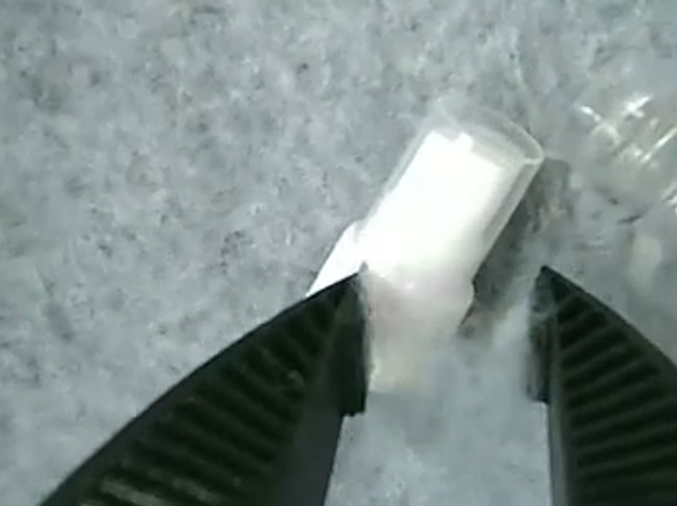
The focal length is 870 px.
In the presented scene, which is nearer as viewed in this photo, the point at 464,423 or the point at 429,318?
the point at 429,318

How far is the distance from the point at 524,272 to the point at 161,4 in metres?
0.07

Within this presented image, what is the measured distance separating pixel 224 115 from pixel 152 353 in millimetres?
50

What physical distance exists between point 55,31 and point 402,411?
8.6cm

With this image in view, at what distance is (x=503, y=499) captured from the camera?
162 mm

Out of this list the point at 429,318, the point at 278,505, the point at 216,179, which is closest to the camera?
the point at 278,505

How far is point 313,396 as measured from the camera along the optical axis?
0.11 metres

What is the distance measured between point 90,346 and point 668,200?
10.4cm

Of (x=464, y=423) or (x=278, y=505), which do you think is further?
(x=464, y=423)

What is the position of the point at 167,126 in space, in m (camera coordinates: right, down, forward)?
(-0.027, -0.020, 0.141)

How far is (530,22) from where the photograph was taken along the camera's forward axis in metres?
0.12

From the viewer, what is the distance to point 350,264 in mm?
134

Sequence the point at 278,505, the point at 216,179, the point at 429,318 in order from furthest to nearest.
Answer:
the point at 216,179 → the point at 429,318 → the point at 278,505

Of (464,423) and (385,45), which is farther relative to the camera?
(464,423)

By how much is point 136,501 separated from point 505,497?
90 millimetres

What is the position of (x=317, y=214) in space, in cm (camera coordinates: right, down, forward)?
(-0.3, -0.6, 14.3)

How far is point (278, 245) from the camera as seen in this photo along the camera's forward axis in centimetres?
14.7

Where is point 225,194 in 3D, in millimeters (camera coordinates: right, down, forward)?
(-18, -10, 145)

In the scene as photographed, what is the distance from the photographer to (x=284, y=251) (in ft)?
0.48

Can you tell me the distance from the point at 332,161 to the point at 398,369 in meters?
0.04

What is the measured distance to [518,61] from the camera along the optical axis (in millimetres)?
124

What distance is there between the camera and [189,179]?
145 mm

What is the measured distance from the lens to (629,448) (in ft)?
0.31
